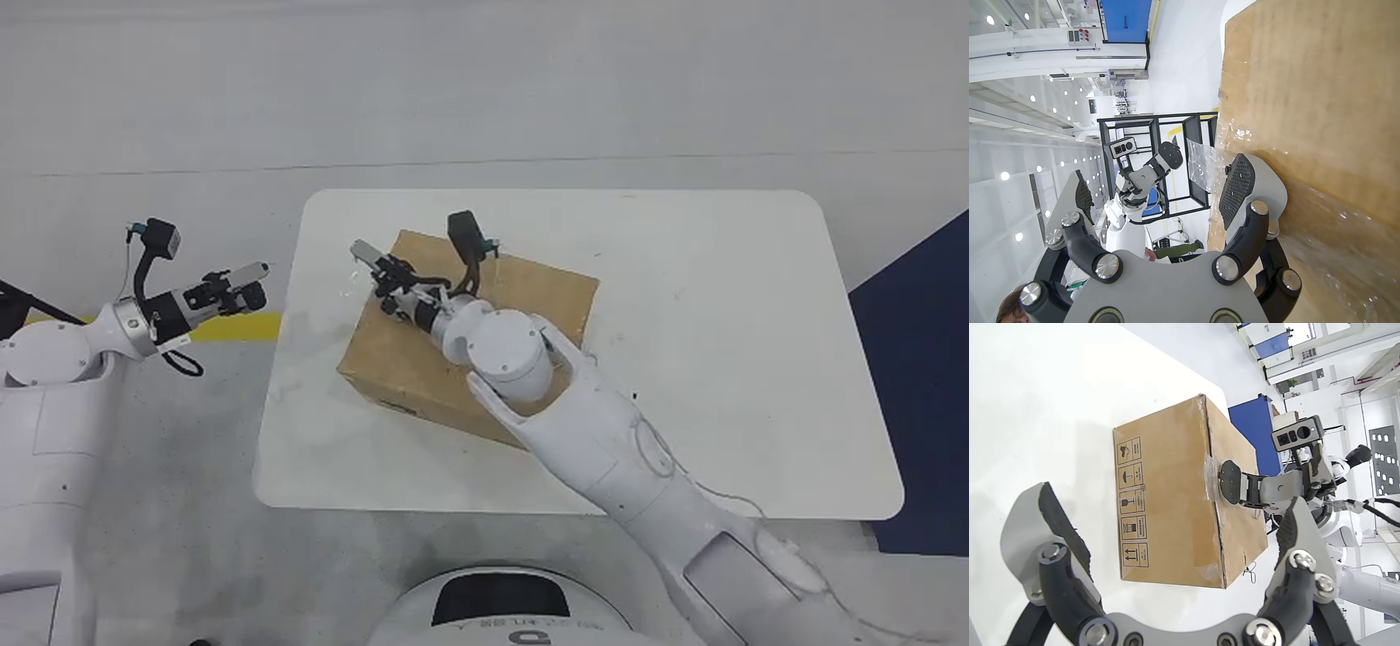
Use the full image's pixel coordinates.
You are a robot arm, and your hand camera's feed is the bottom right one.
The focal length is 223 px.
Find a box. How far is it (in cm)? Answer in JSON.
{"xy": [1170, 498], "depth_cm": 29.6}
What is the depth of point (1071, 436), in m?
0.287
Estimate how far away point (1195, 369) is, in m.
2.553
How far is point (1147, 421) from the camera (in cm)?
32.3
